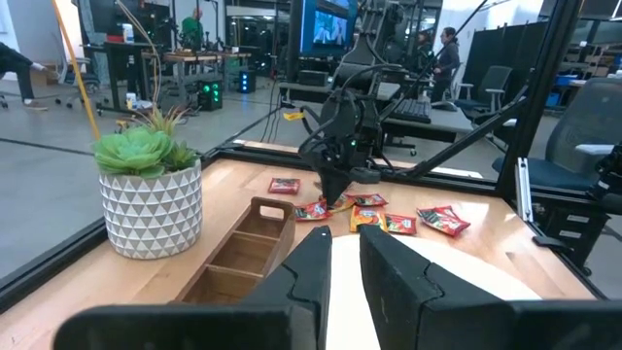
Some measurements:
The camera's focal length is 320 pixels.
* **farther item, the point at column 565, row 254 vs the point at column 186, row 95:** The point at column 186, row 95.
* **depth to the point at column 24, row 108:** 4.14 meters.
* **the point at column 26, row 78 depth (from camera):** 4.16 meters.
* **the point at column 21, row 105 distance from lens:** 4.22 meters.
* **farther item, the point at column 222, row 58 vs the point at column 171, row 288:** The point at column 222, row 58.
